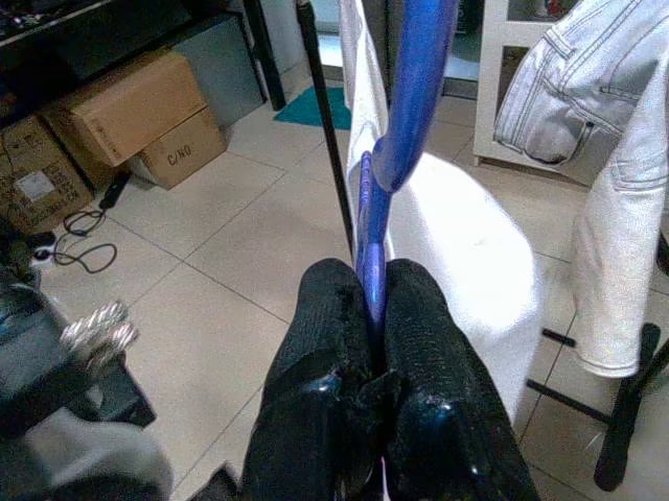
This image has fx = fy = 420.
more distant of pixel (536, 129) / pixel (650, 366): pixel (650, 366)
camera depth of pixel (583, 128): 445 millimeters
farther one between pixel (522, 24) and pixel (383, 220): pixel (522, 24)
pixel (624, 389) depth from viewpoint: 836 millimeters
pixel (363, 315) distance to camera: 74 millimeters
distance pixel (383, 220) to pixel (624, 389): 991 millimeters
